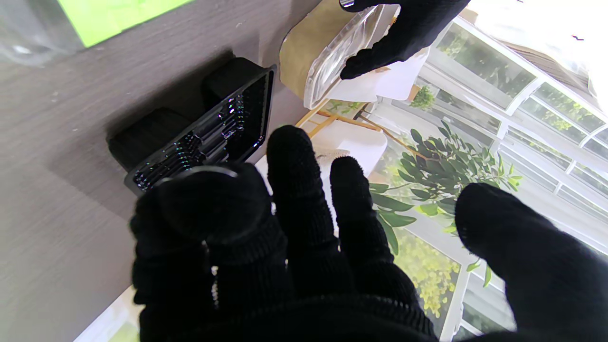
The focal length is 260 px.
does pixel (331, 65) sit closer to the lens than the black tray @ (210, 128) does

No

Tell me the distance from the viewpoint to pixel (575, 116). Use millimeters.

Depth: 690 millimeters.

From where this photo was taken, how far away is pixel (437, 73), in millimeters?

I'd estimate 761 millimeters.

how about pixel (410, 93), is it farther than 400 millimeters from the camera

Yes

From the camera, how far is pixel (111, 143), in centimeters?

Roughly 18.4 centimeters from the viewpoint.

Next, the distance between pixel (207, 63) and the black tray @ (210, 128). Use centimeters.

It's about 5.6 centimeters.

